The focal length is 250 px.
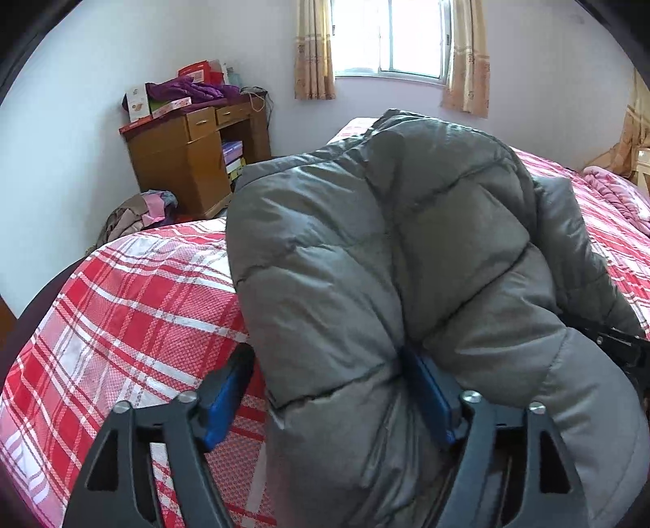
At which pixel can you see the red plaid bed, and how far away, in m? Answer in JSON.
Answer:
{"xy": [134, 309], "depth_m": 0.174}

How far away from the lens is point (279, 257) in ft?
0.317

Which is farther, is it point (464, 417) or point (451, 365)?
point (451, 365)

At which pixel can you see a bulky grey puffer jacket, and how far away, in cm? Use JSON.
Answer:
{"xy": [406, 252], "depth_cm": 11.1}

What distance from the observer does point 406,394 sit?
0.093 m

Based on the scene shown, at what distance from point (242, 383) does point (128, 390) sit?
0.116 meters

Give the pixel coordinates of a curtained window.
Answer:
(390,41)

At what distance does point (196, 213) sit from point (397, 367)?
5.123ft

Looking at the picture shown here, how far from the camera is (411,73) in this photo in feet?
4.747

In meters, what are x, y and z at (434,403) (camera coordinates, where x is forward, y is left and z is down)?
(0.071, -0.036, 0.041)

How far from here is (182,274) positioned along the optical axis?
200mm

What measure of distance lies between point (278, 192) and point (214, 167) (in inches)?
60.48

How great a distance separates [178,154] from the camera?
1.076 meters

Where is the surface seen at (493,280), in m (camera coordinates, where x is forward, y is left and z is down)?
(0.093, -0.074, 0.000)

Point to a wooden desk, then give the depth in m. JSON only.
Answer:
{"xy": [191, 154], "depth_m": 1.093}

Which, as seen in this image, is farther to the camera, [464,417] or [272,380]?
[272,380]

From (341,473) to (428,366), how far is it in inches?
2.03

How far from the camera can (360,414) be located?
0.079 metres

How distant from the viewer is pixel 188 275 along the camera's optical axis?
199 millimetres

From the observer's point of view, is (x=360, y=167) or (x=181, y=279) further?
(x=181, y=279)

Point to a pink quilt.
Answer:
(618, 195)

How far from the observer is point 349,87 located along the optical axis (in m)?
1.595
